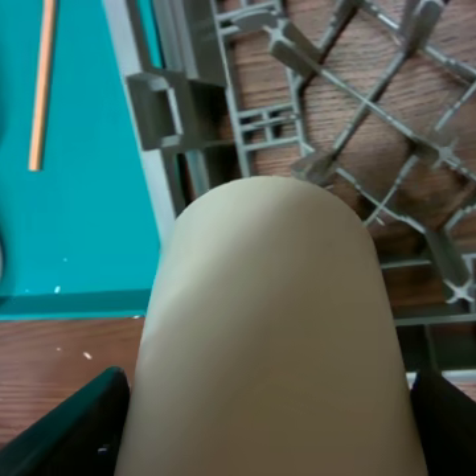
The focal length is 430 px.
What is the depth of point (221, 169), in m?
0.235
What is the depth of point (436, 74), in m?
0.222
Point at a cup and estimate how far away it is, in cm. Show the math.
Position in the image: (273, 286)
Endpoints: (144, 325), (394, 325)
Size in pixels = 394 − 144 = 250 px
Actual size ≈ 5.4 cm
Distance = focal length × actual size ÷ size in pixels = 430 × 5.4 ÷ 250 = 9.3 cm
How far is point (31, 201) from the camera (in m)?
0.309
